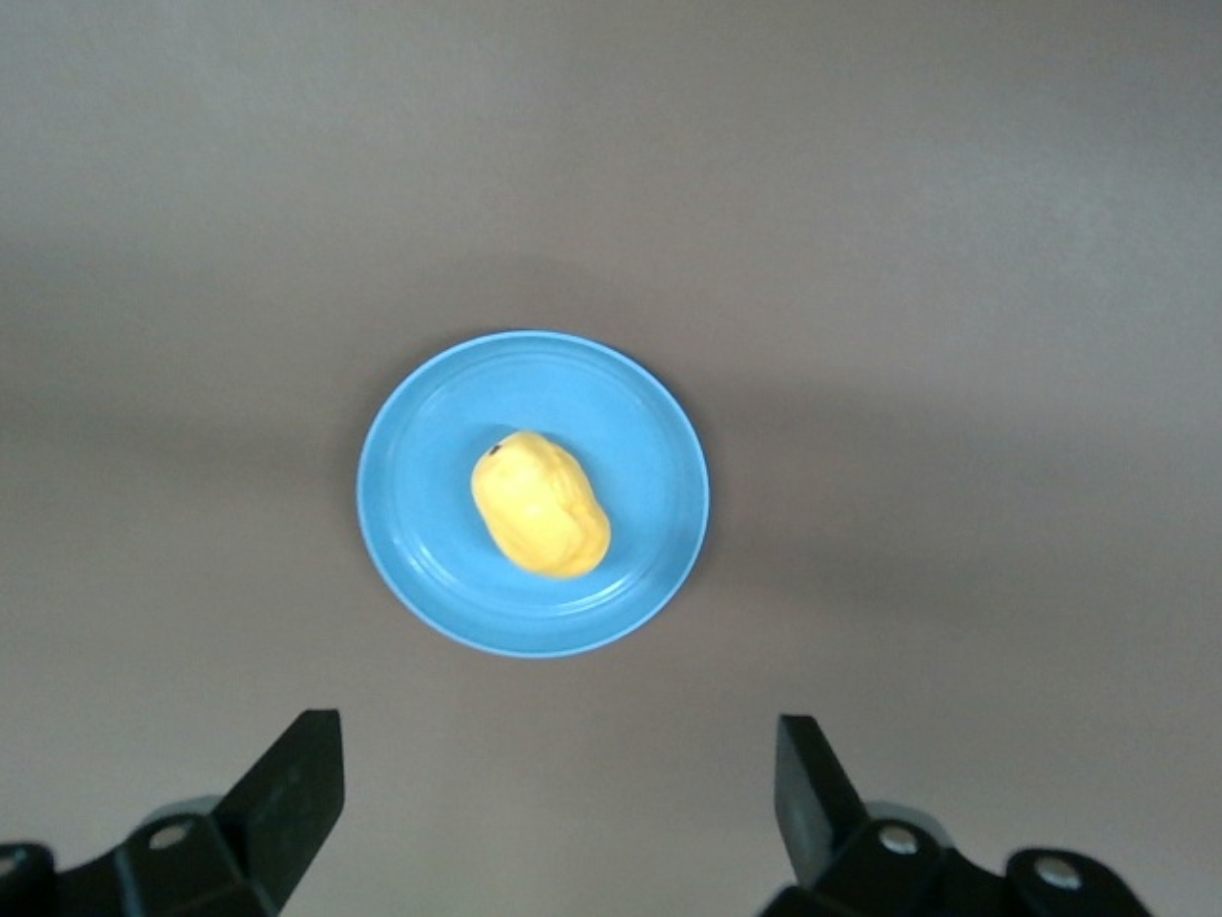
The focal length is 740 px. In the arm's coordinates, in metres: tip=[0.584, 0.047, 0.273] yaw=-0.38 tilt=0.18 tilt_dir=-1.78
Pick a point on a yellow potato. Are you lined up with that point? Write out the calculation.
Yellow potato: at (531, 491)
Spot straight below the gripper: (576, 429)
Gap right in the picture ≈ -0.024 m
Gap up in the picture ≈ -0.021 m
Picture right, in the arm's axes = (cos(yaw), sin(yaw)) = (cos(-0.38), sin(-0.38)) = (0.929, -0.371)
Picture up, in the arm's axes = (-sin(yaw), cos(yaw)) = (0.371, 0.929)
Move = gap right * picture right + gap up * picture up = -0.024 * (0.929, -0.371) + (-0.021) * (0.371, 0.929) = (-0.030, -0.011) m
Target = tip + move = (0.584, 0.047) + (-0.030, -0.011) = (0.554, 0.036) m
Distance to move = sqrt((-0.030)^2 + (-0.011)^2) = 0.032 m
Lined up (within 0.02 m)? 0.032 >= 0.02, so no
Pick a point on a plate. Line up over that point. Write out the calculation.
Plate: at (562, 386)
Spot straight below the gripper: (576, 429)
Gap right in the picture ≈ -0.008 m
Gap up in the picture ≈ 0.025 m
Picture right, in the arm's axes = (cos(yaw), sin(yaw)) = (cos(-0.38), sin(-0.38)) = (0.929, -0.371)
Picture up, in the arm's axes = (-sin(yaw), cos(yaw)) = (0.371, 0.929)
Move = gap right * picture right + gap up * picture up = -0.008 * (0.929, -0.371) + 0.025 * (0.371, 0.929) = (0.002, 0.026) m
Target = tip + move = (0.584, 0.047) + (0.002, 0.026) = (0.586, 0.073) m
Distance to move = sqrt(0.002^2 + 0.026^2) = 0.026 m
Lined up before the move (within 0.02 m)? 0.026 >= 0.02, so no
